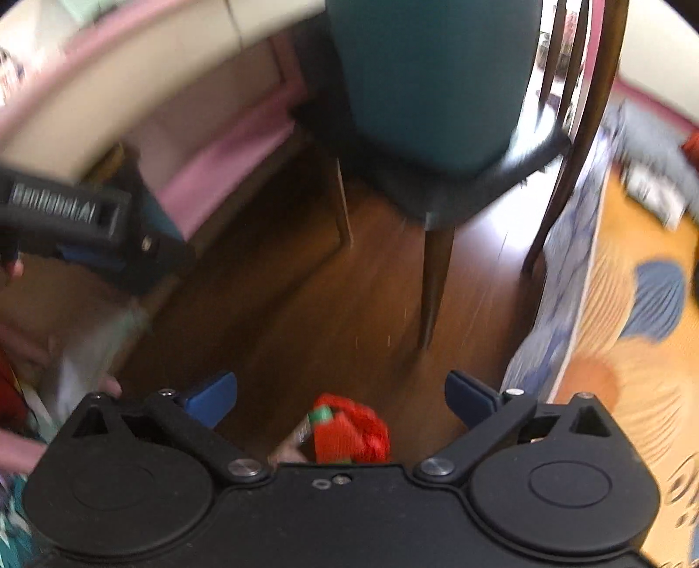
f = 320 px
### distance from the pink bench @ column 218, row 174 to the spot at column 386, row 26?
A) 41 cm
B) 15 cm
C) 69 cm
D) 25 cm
C

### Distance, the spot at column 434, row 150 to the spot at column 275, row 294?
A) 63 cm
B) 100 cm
A

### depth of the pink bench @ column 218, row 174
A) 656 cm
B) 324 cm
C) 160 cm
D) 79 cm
D

